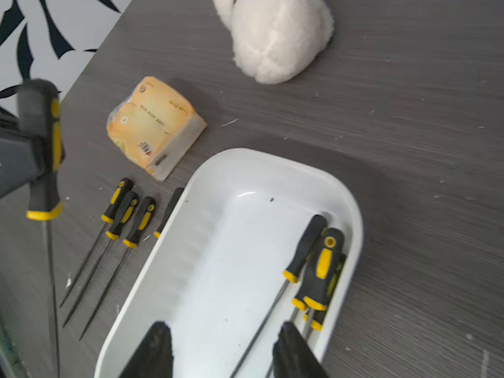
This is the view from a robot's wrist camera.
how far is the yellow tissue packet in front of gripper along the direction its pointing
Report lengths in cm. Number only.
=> 31.6
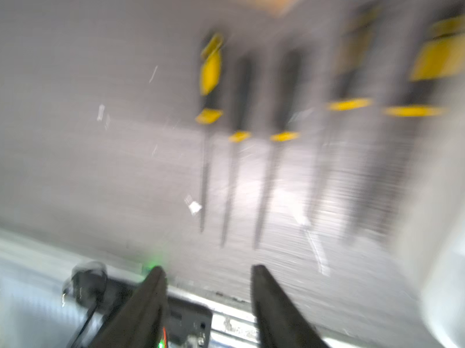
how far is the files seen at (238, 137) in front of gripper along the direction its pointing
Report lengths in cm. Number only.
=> 9.9
